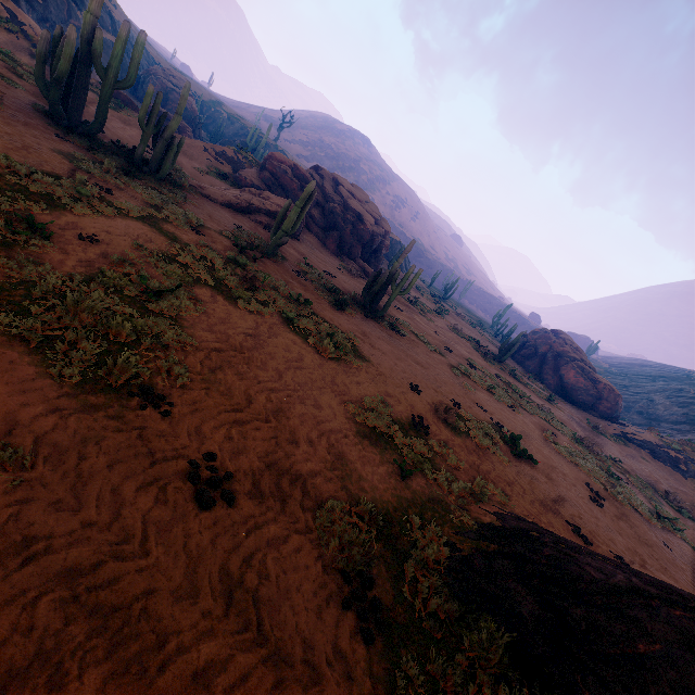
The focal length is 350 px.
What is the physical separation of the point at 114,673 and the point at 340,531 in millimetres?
2759

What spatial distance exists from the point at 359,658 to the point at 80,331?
5.57 metres

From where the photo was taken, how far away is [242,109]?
74750mm

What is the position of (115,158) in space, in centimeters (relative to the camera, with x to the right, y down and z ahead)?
(-895, -731, 1341)

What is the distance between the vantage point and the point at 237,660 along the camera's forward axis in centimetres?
303

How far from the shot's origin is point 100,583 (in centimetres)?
297

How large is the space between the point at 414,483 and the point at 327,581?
3162mm

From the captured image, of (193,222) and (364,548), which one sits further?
(193,222)

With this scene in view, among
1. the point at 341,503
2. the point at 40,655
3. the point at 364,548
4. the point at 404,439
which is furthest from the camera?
the point at 404,439

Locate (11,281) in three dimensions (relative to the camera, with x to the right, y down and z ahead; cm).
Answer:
(-510, -100, 527)

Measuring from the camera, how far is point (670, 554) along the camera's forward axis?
12.3 metres

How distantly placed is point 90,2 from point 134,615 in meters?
18.7

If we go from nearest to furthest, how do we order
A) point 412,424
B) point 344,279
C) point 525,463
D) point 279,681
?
1. point 279,681
2. point 412,424
3. point 525,463
4. point 344,279

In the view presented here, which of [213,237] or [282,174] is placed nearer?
[213,237]

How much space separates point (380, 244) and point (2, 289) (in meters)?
25.8

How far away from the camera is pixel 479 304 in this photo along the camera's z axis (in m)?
75.5

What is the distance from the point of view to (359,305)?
1672 centimetres

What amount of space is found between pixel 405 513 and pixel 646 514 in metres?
14.9

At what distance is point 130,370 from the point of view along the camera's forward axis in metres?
5.02

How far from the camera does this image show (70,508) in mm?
3299

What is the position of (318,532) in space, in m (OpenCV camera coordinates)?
(-0.38, 2.44, 4.59)

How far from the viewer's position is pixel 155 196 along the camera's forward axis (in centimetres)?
1230
